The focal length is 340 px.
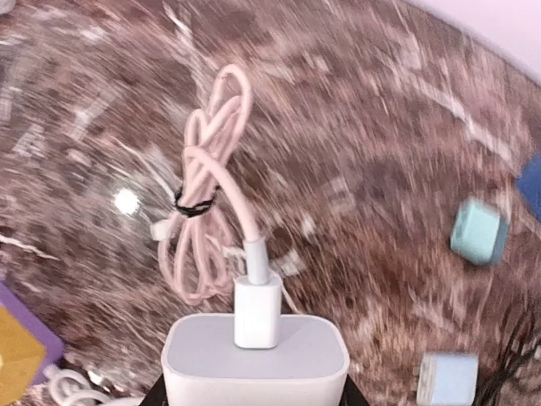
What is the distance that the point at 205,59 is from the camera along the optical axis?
0.320m

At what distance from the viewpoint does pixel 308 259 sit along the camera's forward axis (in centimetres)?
26.9

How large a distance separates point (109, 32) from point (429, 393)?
1.555 ft

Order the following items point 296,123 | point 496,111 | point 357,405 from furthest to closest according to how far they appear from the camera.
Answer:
point 496,111 > point 296,123 > point 357,405

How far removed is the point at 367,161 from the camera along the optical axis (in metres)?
0.295

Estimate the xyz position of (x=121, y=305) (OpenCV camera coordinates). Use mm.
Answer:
(-120, 83, 251)

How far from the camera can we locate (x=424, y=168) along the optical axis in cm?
29.6

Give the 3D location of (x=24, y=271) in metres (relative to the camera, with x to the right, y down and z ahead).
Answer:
(-0.225, 0.062, 0.253)

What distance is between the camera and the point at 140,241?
26.7 cm

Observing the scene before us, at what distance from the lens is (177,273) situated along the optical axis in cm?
26.1

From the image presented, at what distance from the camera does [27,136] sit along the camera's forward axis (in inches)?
11.46

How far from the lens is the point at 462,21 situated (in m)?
0.371

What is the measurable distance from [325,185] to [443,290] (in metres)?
0.139

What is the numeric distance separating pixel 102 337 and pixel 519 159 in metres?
0.445

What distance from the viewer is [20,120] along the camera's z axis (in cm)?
29.7

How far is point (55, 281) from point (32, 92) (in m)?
0.217

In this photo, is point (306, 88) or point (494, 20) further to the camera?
point (494, 20)

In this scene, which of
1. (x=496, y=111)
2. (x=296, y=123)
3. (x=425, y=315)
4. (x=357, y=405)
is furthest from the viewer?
(x=496, y=111)

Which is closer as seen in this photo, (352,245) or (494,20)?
(352,245)

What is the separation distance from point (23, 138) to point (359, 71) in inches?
14.02

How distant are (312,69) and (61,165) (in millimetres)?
261

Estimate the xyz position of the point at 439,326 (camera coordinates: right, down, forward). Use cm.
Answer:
(14.6, 10.4, 25.6)

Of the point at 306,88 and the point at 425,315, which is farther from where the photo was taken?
the point at 306,88
